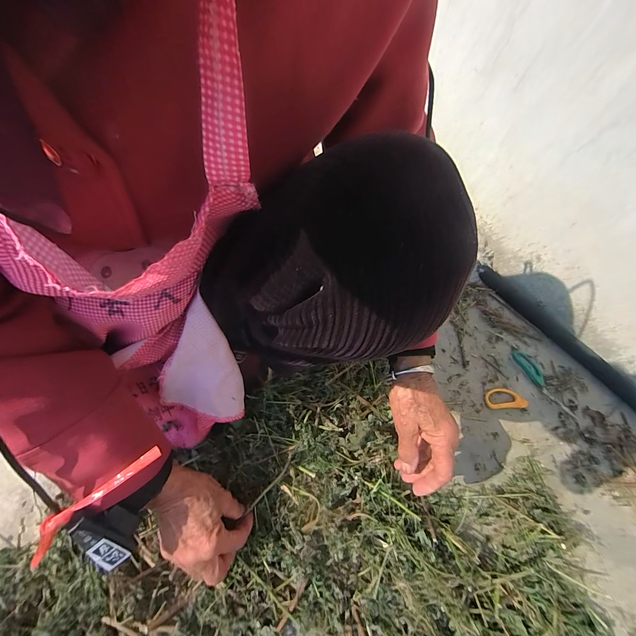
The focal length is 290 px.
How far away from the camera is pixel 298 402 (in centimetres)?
46.5

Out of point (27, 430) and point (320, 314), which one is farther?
point (27, 430)

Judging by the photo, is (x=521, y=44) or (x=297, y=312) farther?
(x=521, y=44)

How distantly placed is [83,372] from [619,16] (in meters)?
0.81

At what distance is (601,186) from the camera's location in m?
0.50

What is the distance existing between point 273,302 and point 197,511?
29.9 centimetres

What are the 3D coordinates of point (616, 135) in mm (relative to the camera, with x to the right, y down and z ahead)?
(470, -289, 466)

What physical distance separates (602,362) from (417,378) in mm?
562

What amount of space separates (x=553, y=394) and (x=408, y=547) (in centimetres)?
43.3

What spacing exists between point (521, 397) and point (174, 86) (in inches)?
27.77

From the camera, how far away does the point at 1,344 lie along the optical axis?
0.22 m

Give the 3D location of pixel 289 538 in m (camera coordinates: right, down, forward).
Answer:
(-0.038, 0.295, 0.386)

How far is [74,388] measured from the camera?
0.835ft

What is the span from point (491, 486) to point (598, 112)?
24.93 inches

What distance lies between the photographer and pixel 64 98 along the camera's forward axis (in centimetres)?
11.4

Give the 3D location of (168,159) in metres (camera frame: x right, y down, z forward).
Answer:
(-0.079, -0.083, 0.150)

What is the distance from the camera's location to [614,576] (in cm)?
45.8

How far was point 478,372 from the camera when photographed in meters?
0.60

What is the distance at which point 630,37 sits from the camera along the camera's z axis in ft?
1.37

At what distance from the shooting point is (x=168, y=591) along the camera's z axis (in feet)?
1.19

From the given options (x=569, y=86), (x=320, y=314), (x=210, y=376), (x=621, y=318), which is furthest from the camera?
(x=621, y=318)

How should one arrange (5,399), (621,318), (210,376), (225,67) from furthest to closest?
(621,318)
(210,376)
(5,399)
(225,67)

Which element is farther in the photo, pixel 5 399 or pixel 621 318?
pixel 621 318
